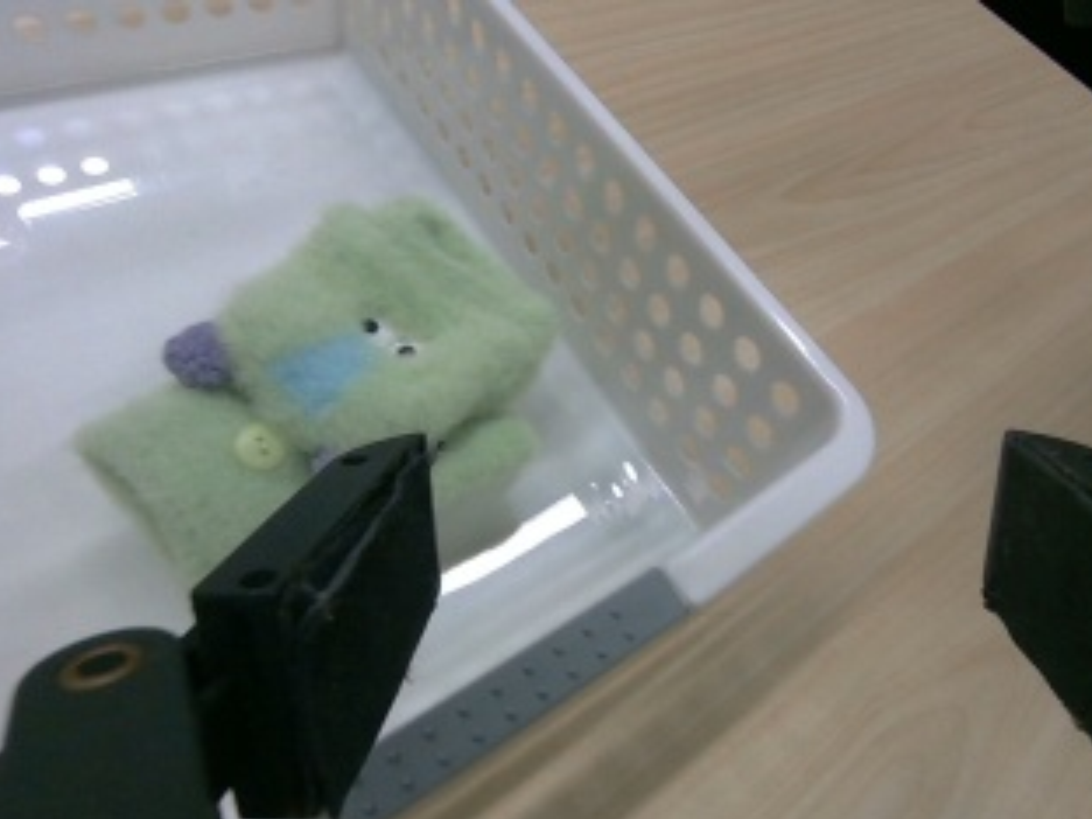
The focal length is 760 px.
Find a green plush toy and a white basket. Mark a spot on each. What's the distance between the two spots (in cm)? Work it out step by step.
Green plush toy: pixel (383, 341), depth ≈ 20.2 cm
White basket: pixel (96, 110), depth ≈ 26.6 cm
Offset in the image plane ≈ 15.3 cm
Depth offset = 26.6 − 20.2 = 6.4 cm
Distance = √(offset in the image plane² + depth offset²) = √(15.3² + 6.4²) = 16.6 cm
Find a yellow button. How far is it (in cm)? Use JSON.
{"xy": [260, 446], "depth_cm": 17.6}
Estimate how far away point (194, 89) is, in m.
0.283
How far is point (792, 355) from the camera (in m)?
0.179
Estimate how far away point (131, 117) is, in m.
0.269
